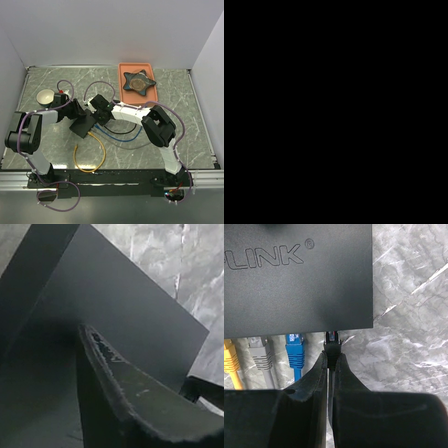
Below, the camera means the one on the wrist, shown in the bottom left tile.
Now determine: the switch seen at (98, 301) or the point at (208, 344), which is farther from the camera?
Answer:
point at (208, 344)
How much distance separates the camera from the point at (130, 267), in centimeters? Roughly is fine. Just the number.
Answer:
16
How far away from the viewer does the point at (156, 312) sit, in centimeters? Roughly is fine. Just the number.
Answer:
18
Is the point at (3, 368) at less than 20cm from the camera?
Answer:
Yes
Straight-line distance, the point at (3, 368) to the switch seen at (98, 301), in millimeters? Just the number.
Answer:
42
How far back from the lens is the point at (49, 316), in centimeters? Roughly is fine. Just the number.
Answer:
14
